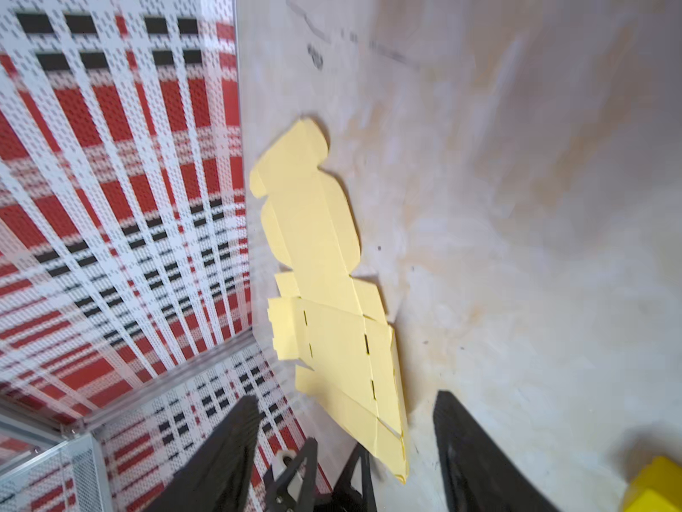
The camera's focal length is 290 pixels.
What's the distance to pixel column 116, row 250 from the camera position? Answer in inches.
18.2
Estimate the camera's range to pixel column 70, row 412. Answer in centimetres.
63.6
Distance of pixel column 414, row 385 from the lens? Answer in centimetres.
25.7
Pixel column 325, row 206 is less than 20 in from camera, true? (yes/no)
yes
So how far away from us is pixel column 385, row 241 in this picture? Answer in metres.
0.222
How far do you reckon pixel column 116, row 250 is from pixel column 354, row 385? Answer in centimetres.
42.3
